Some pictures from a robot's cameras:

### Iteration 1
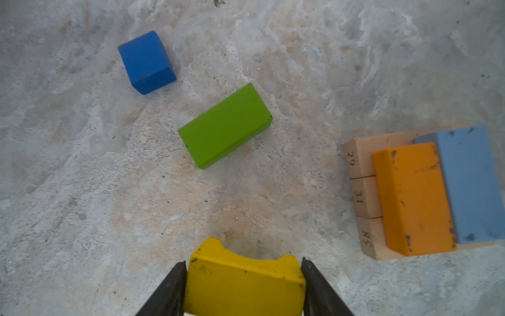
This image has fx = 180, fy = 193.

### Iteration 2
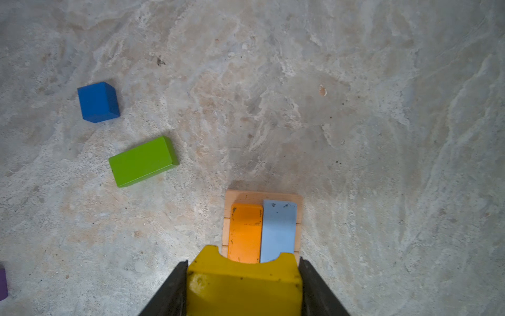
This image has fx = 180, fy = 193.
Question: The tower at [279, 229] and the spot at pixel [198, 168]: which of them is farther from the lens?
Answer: It would be the spot at pixel [198, 168].

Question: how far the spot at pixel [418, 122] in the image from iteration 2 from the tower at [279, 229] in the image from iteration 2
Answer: My estimate is 17.9 centimetres.

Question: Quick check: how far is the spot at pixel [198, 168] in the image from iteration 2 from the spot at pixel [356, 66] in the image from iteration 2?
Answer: That's roughly 19.5 centimetres.

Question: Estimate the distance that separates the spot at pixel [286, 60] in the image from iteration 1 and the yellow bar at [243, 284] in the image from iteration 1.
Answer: I'd say 14.5 centimetres.

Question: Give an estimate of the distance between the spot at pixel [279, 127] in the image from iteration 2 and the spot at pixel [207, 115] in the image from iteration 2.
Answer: I get 7.8 centimetres.

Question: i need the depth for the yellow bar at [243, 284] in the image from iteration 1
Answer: 7.9 centimetres or so.

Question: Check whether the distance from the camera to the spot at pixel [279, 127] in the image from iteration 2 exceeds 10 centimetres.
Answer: Yep

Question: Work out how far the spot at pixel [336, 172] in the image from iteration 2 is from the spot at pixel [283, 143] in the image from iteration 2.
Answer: Approximately 6.2 centimetres.

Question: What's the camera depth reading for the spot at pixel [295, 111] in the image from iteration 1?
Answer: It's about 13.6 centimetres away.

